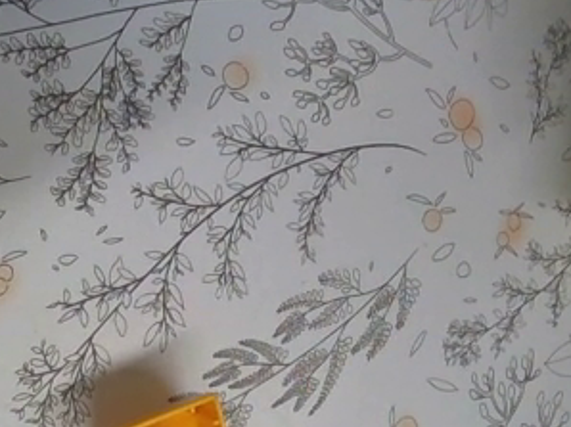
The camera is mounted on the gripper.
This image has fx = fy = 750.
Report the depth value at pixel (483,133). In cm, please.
It's 28.8 cm away.
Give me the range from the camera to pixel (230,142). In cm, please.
The depth is 23.3 cm.
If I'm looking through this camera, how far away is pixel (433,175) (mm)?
It's about 274 mm away.
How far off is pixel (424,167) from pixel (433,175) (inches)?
~0.2 in
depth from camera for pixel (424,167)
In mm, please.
It's roughly 272 mm from the lens.
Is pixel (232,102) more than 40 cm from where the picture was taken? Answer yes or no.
No.
